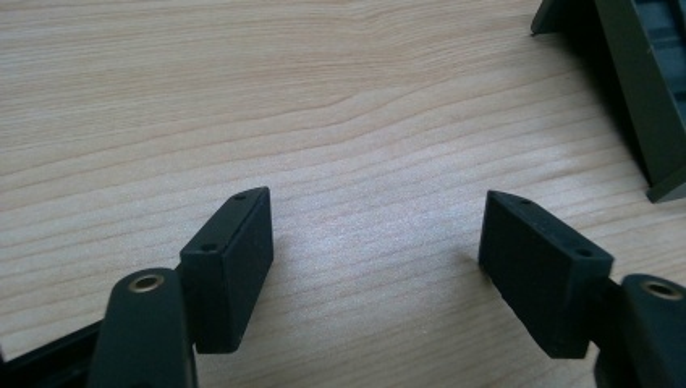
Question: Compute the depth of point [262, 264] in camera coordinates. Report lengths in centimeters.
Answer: about 8.6 cm

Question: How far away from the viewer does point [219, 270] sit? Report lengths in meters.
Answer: about 0.065 m

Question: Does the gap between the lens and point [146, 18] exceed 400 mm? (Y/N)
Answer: N

